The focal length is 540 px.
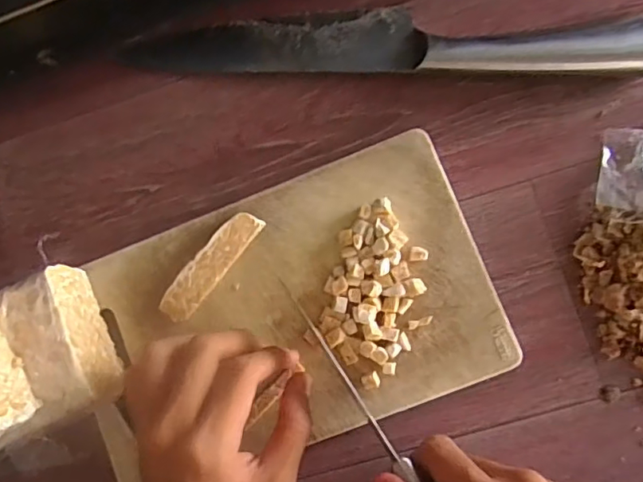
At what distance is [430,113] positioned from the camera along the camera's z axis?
34.0 cm

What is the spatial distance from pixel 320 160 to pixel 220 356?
13.7cm

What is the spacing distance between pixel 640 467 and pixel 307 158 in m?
0.258

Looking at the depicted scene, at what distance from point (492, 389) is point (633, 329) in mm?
83

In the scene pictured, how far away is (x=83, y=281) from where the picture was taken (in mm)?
320

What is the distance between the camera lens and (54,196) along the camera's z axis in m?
0.345

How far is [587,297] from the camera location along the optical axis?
31.7 cm

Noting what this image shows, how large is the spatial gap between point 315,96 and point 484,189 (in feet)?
0.385

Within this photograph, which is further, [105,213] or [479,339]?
[105,213]

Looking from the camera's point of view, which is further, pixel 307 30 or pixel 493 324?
pixel 307 30

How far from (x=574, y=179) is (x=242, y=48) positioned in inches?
8.55

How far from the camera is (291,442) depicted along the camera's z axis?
0.272 meters

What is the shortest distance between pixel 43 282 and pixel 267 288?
0.124 meters

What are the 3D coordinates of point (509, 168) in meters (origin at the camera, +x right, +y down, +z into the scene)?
(0.111, -0.042, 0.333)

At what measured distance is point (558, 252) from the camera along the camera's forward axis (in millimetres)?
324

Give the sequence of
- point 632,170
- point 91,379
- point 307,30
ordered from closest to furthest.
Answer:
1. point 91,379
2. point 632,170
3. point 307,30

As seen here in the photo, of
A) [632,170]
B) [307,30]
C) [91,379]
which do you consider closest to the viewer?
[91,379]

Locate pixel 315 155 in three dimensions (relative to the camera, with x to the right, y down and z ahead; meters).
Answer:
(-0.004, -0.052, 0.340)

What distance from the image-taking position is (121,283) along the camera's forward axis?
326 mm

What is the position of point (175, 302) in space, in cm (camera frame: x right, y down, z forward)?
(-8.7, 3.6, 31.6)

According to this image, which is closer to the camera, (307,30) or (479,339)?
(479,339)

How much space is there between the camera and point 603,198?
12.67 inches

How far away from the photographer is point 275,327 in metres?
0.316
